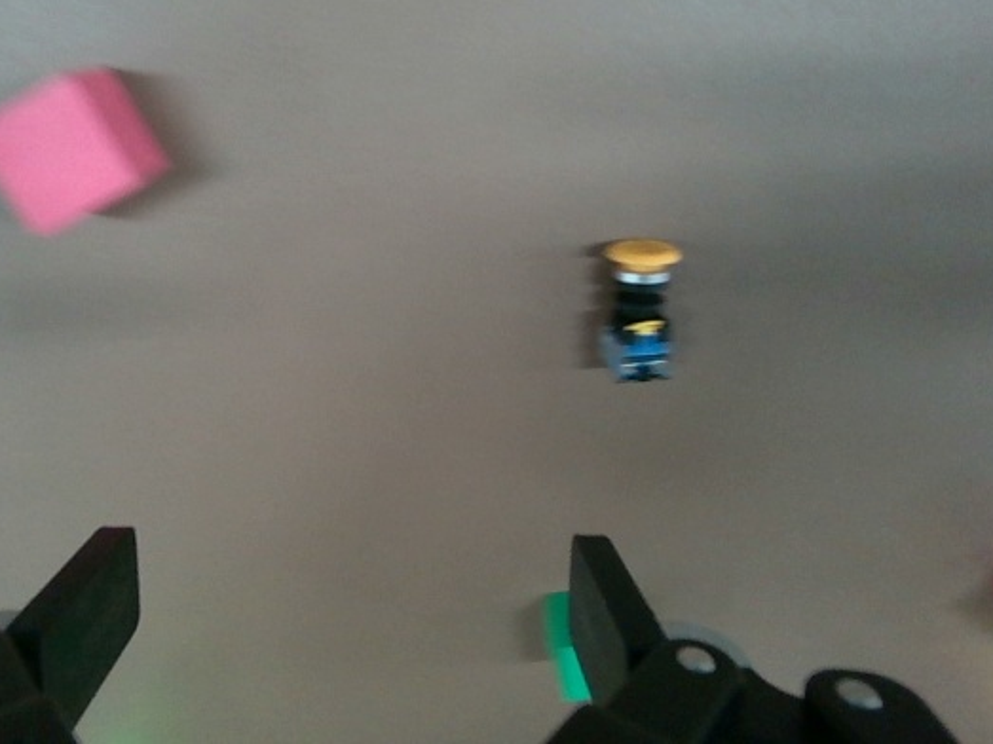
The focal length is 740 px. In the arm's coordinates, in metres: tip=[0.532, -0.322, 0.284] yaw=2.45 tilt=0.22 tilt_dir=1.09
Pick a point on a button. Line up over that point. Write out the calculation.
Button: pixel (642, 310)
Where the gripper would land: (359, 259)
Offset right in the image ≈ 0.163 m
Offset up in the image ≈ -0.029 m
Image right, in the arm's axes = (cos(yaw), sin(yaw)) = (cos(2.45), sin(2.45)) = (-0.770, 0.638)
Image up, in the arm's axes = (-sin(yaw), cos(yaw)) = (-0.638, -0.770)
Move = offset right × image right + offset up × image up = 0.163 × (-0.770, 0.638) + (-0.029) × (-0.638, -0.770) = (-0.107, 0.126) m
Target = tip + move = (0.532, -0.322) + (-0.107, 0.126) = (0.425, -0.196) m
Distance to move = √((-0.107)² + 0.126²) = 0.165 m
Lined up already (within 0.02 m)? 0.165 ≥ 0.02, so no
